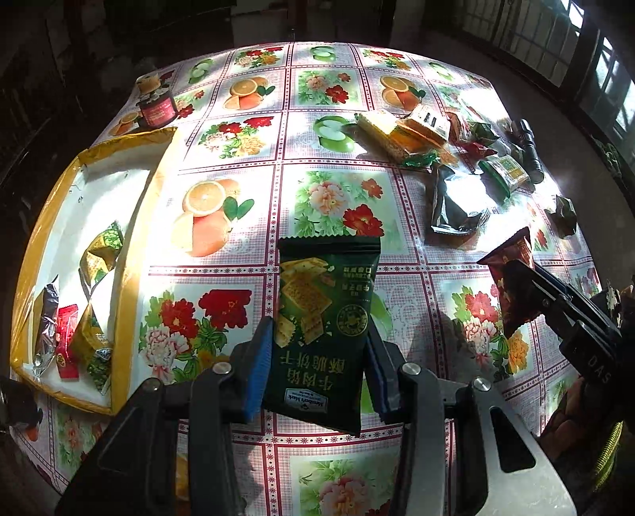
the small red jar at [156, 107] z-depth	25.1 centimeters
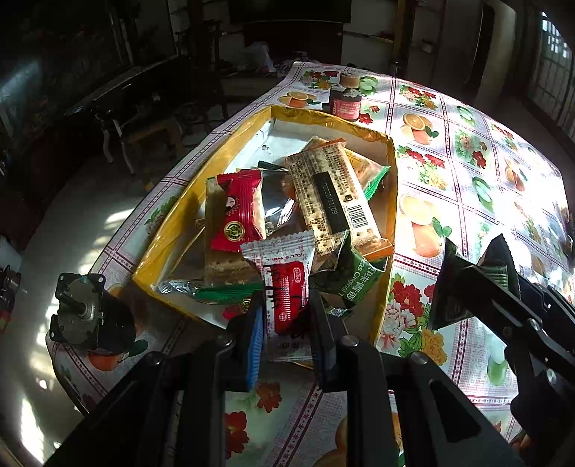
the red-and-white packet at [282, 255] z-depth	11.5 centimeters
